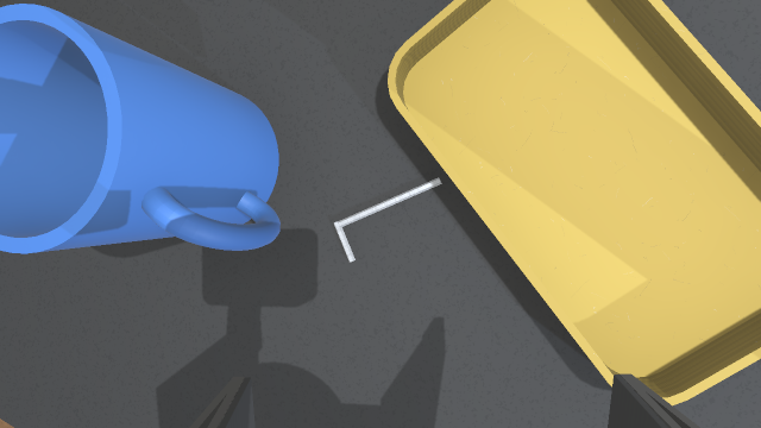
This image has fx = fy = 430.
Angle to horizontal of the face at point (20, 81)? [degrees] roughly 90°
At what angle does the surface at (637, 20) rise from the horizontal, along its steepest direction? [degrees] roughly 89°
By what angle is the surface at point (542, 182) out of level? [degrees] roughly 0°
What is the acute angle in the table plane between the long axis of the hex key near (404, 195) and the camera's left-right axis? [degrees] roughly 23°
